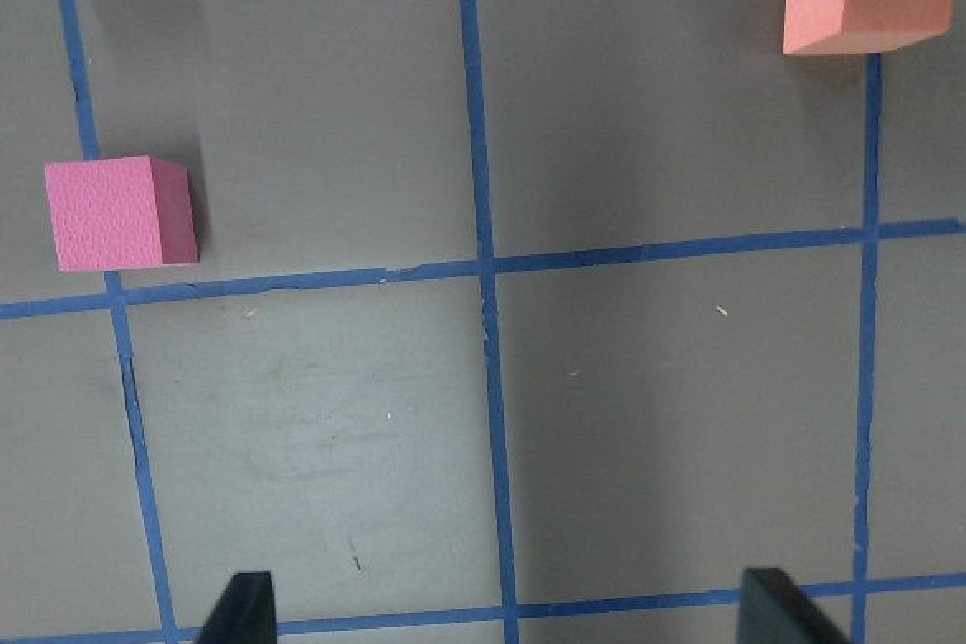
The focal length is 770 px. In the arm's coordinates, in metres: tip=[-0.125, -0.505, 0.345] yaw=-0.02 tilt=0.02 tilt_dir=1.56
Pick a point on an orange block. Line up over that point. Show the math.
Orange block: at (821, 25)
Going straight down, the gripper lands at: (481, 356)
Error right in the image ~ 0.183 m
Error up in the image ~ 0.185 m
Image right, in the arm's axes = (cos(yaw), sin(yaw)) = (cos(-0.02), sin(-0.02)) = (1.000, -0.020)
Image up, in the arm's axes = (-sin(yaw), cos(yaw)) = (0.020, 1.000)
Move = error right * image right + error up * image up = 0.183 * (1.000, -0.020) + 0.185 * (0.020, 1.000) = (0.187, 0.181) m
New position = tip + move = (-0.125, -0.505) + (0.187, 0.181) = (0.062, -0.324) m
Length of the move = sqrt(0.187**2 + 0.181**2) = 0.260 m
Lined up already (within 0.02 m)? 0.260 >= 0.02, so no
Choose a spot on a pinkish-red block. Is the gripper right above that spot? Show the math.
Pinkish-red block: at (119, 213)
Going straight down, the gripper lands at: (481, 356)
Error right in the image ~ -0.202 m
Error up in the image ~ 0.091 m
Image right, in the arm's axes = (cos(yaw), sin(yaw)) = (cos(-0.02), sin(-0.02)) = (1.000, -0.020)
Image up, in the arm's axes = (-sin(yaw), cos(yaw)) = (0.020, 1.000)
Move = error right * image right + error up * image up = -0.202 * (1.000, -0.020) + 0.091 * (0.020, 1.000) = (-0.200, 0.095) m
New position = tip + move = (-0.125, -0.505) + (-0.200, 0.095) = (-0.325, -0.410) m
Length of the move = sqrt((-0.200)**2 + 0.095**2) = 0.221 m
Lined up (within 0.02 m)? 0.221 >= 0.02, so no
